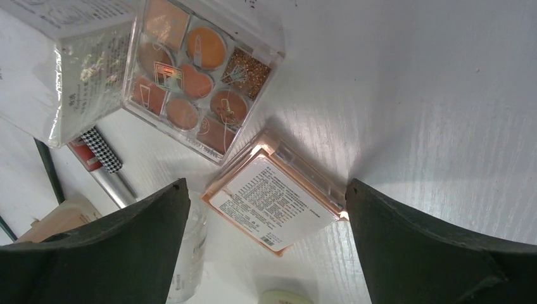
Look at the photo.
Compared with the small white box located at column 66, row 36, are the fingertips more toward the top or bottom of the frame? bottom
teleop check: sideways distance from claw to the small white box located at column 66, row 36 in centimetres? 6.8 centimeters to the left
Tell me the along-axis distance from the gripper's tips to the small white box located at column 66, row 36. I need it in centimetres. 0.8 centimeters
